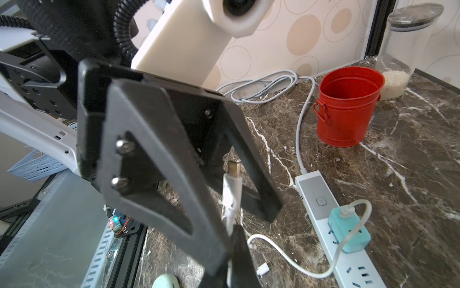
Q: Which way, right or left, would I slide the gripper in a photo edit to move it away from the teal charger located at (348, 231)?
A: left
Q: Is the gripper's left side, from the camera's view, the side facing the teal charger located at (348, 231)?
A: no
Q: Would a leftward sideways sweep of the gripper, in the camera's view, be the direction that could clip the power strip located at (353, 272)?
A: no
